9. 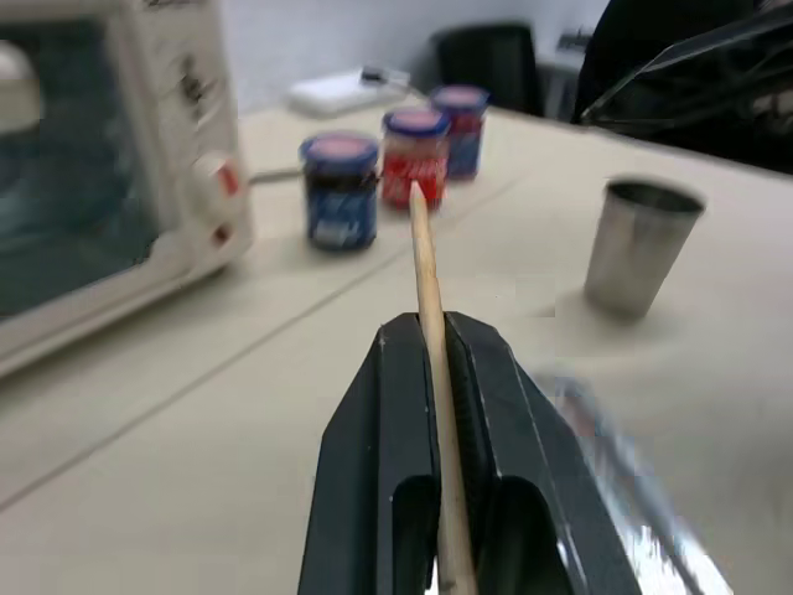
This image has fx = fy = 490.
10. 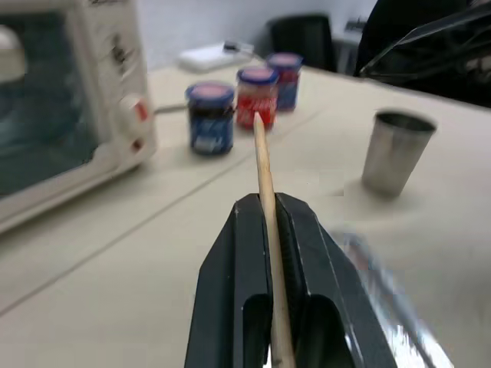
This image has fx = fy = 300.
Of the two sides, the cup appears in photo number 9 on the right.
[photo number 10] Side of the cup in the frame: right.
